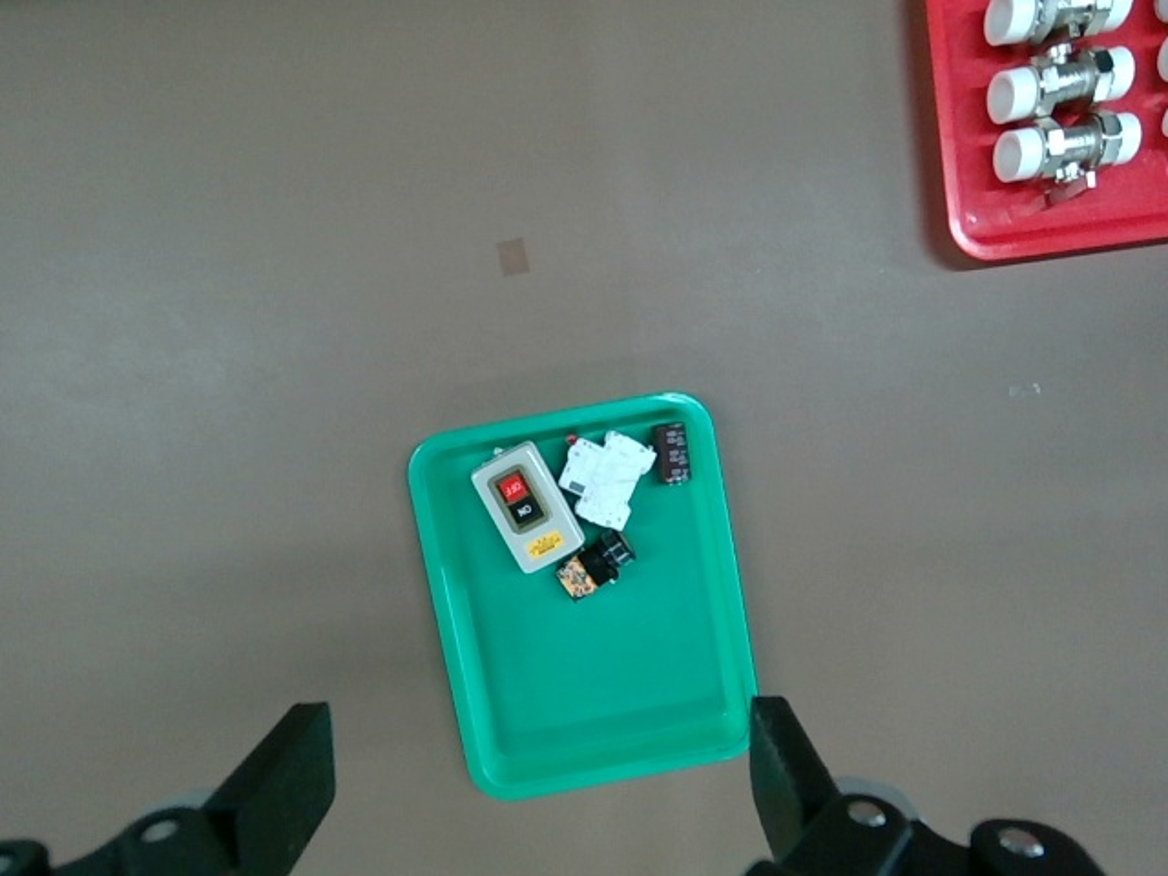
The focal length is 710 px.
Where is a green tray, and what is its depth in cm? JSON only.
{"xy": [626, 683], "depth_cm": 64.7}
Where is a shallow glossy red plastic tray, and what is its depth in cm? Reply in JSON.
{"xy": [999, 223], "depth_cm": 63.0}
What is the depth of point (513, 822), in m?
0.657
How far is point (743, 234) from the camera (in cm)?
62.1
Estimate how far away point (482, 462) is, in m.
0.622
